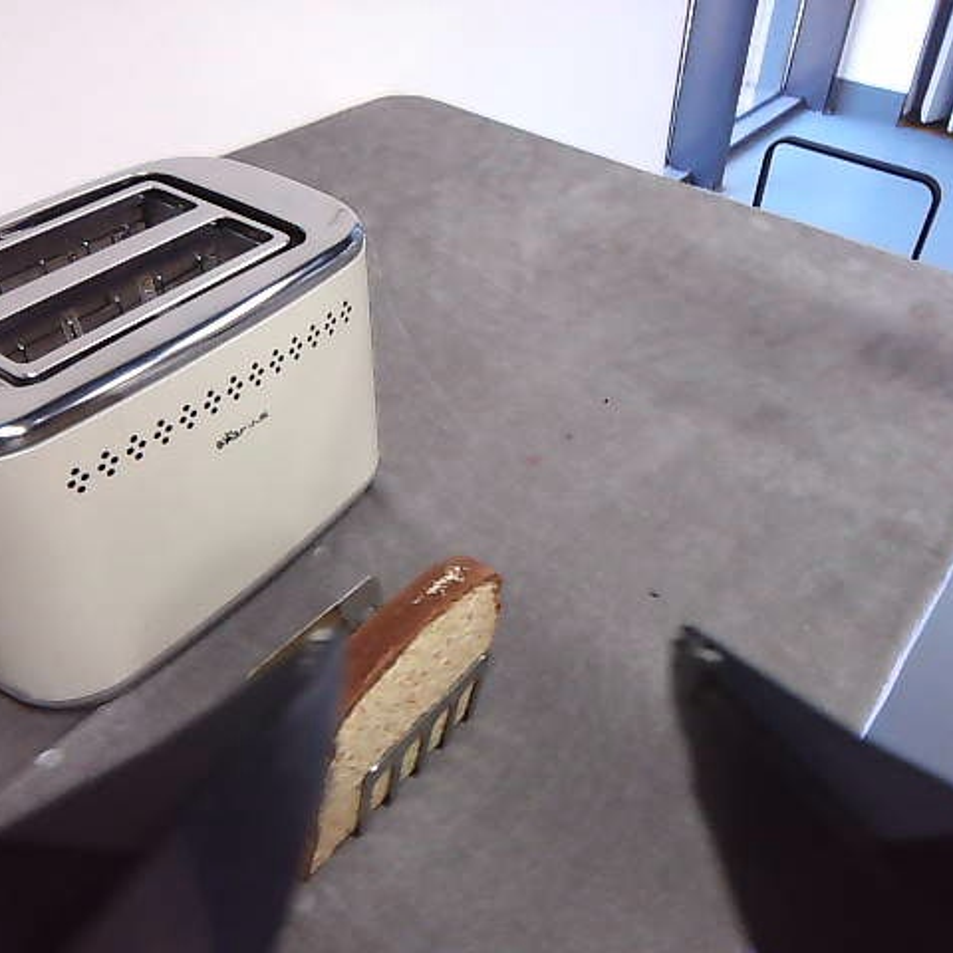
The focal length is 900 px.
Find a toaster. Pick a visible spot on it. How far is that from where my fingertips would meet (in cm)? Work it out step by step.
Where the fingertips would meet: pixel (508, 659), depth ≈ 13.3 cm
Toaster: pixel (122, 376), depth ≈ 35.6 cm
Forward = object depth - fingertip depth = 35.6 - 13.3 = 22.3 cm
Right of the fingertips ≈ -15.2 cm
Down from the fingertips ≈ -6.7 cm
Straight-line distance = √(forward² + right² + down²) = √(22.3² + (-15.2)² + (-6.7)²) = 27.8 cm
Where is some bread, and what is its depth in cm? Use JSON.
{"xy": [411, 654], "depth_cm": 31.5}
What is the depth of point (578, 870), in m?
0.40
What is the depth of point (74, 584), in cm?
38.3
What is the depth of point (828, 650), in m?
0.50
